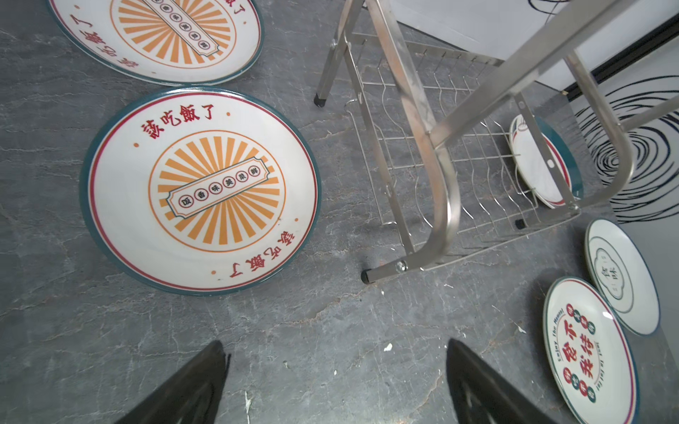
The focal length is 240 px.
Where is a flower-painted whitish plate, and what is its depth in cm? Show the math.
Location: (201, 181)
Opposite edges: (200, 87), (200, 294)
Apparent span = 294 - 87 = 207 px
True span ~ 19.5 cm
Distance = focal length * true span / apparent span = 240 * 19.5 / 207 = 22.6 cm
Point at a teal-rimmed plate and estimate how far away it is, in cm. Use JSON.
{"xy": [534, 171], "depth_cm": 45.8}
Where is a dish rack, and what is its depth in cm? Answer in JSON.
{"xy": [453, 196], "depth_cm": 15.1}
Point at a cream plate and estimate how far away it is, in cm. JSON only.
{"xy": [585, 342], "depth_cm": 37.2}
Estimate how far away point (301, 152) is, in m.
0.27
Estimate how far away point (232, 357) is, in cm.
20.8
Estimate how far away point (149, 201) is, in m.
0.21
